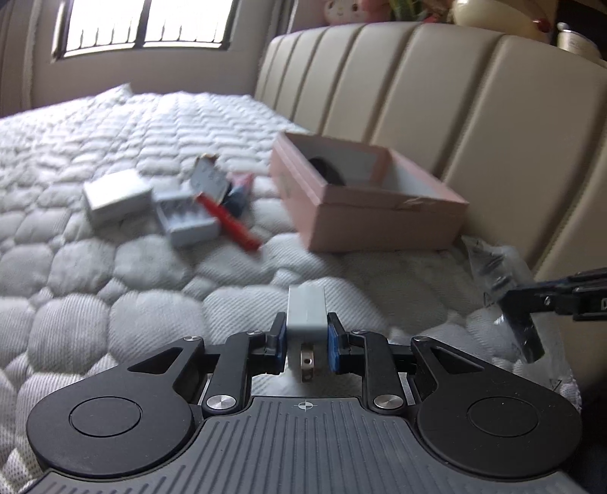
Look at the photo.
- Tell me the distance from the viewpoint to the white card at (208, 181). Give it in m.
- 0.305m
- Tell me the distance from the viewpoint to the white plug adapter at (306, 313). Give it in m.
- 0.136m
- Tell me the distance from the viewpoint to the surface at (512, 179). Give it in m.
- 0.270m
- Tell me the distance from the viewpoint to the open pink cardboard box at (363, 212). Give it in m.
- 0.259m
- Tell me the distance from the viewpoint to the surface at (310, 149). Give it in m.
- 0.401m
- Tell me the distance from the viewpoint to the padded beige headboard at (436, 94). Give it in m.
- 0.358m
